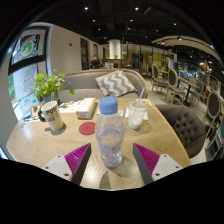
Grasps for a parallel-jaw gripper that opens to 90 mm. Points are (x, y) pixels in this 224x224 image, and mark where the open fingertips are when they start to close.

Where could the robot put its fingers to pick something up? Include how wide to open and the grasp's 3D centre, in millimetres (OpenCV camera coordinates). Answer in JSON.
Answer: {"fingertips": [[137, 97], [145, 98]], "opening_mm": 32, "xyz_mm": [114, -54, 333]}

